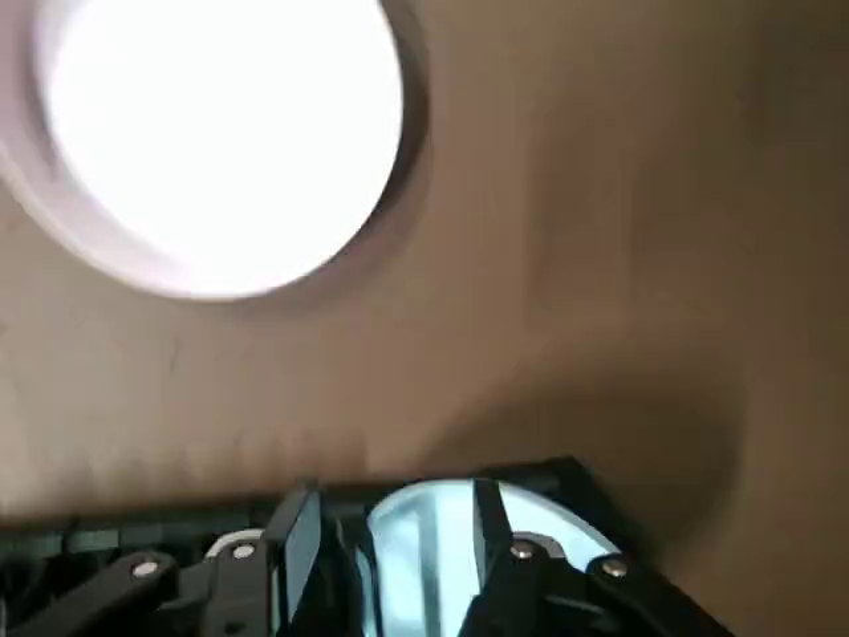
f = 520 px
Give the straight-line distance between the light blue plate @ 457,524 and the tool tip. Answer in a sentence. Distance from the claw tips to the light blue plate @ 457,524 is estimated at 144 mm.
